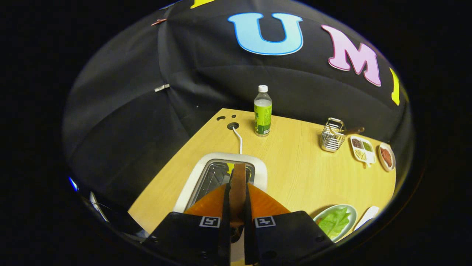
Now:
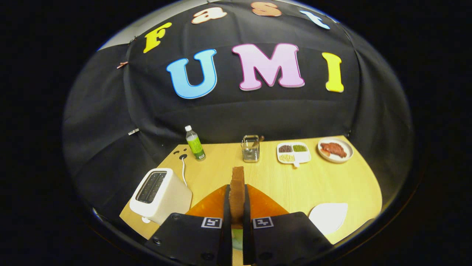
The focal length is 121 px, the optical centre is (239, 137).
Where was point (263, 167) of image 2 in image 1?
[339, 160]
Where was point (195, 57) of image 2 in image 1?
[274, 15]
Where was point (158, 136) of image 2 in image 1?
[194, 95]
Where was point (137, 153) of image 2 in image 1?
[162, 116]
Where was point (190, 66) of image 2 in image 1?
[266, 21]
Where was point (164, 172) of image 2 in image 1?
[249, 165]
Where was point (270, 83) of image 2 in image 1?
[357, 71]
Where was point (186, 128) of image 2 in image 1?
[261, 87]
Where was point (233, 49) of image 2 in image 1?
[323, 26]
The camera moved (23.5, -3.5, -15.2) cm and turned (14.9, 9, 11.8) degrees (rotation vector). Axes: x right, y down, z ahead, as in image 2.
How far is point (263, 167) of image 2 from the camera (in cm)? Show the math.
Match in image 1: (339, 160)
Lens distortion: too large to triangulate
Depth ~ 49.5 cm
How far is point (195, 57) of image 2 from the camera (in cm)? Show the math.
Match in image 1: (274, 15)
Lens distortion: too large to triangulate
Depth ~ 50.4 cm
